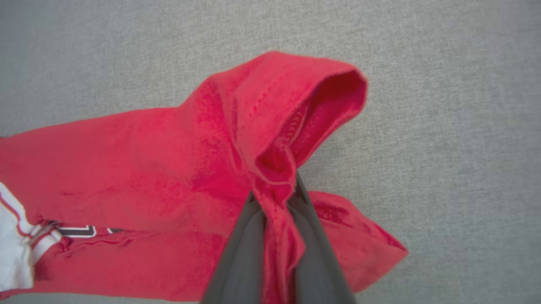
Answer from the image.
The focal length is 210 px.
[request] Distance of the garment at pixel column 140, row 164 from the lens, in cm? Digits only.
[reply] 15.9
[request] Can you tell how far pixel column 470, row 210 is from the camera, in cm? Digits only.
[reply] 12.1
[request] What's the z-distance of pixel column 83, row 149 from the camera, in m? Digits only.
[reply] 0.175
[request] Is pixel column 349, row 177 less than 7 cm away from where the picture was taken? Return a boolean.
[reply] false
